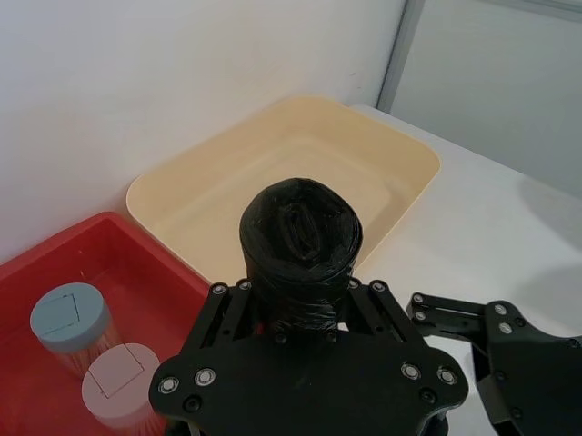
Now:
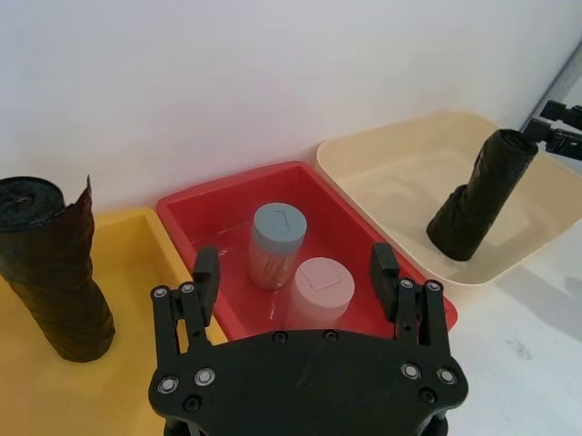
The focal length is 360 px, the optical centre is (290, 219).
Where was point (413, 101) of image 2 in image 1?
[238, 101]
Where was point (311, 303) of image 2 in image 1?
[103, 417]
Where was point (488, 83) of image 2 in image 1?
[322, 59]
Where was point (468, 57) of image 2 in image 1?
[285, 41]
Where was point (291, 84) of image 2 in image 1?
[47, 134]
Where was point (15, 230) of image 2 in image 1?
out of view
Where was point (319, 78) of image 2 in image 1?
[89, 115]
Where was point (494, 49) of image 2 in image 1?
[312, 26]
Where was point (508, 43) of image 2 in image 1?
[327, 16]
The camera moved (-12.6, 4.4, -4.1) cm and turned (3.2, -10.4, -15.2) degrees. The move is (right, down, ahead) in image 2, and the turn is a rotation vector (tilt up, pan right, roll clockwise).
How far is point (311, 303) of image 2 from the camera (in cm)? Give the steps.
Match in image 1: (103, 417)
Lens distortion: small
Without the rotation = (103, 417) rotated by (-3.2, 10.4, 15.2) degrees = (131, 380)
Parallax in x = 131 - 311 = -180 px
Pixels from centre = 131 - 290 = -159 px
Depth = (focal length * move right - pixels from centre * move ahead) / parallax = (360 * (-12.6) - (-159) * (-4.1)) / (-180) = (-4536 - 651.9) / (-180) = -5187.9 / (-180) = 28.8 cm
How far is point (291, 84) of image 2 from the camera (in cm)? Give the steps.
Match in image 1: (47, 134)
Lens distortion: small
Without the rotation = (47, 134) rotated by (-3.2, 10.4, 15.2) degrees = (159, 115)
Parallax in x = 159 - 291 = -132 px
Pixels from centre = 159 - 290 = -131 px
Depth = (focal length * move right - pixels from centre * move ahead) / parallax = (360 * (-12.6) - (-131) * (-4.1)) / (-132) = (-4536 - 537.1) / (-132) = -5073.1 / (-132) = 38.4 cm
